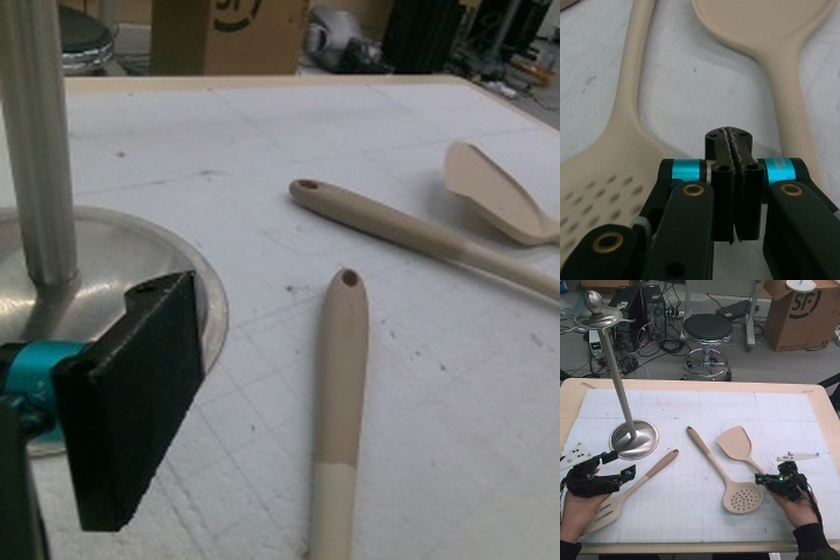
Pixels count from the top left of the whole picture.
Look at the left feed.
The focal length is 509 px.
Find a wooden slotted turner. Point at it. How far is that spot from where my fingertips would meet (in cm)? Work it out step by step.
Where the fingertips would meet: pixel (379, 313), depth ~ 11.4 cm
Wooden slotted turner: pixel (341, 386), depth ~ 21.4 cm
Ahead = object depth - fingertip depth = 21.4 - 11.4 = 10.0 cm
Right of the fingertips ~ -0.7 cm
Down from the fingertips ~ 3.8 cm
Straight-line distance = sqrt(ahead**2 + right**2 + down**2) = sqrt(10.0**2 + (-0.7)**2 + 3.8**2) = 10.7 cm
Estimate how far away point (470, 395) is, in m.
0.25
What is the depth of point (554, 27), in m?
4.62
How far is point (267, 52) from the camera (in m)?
1.89
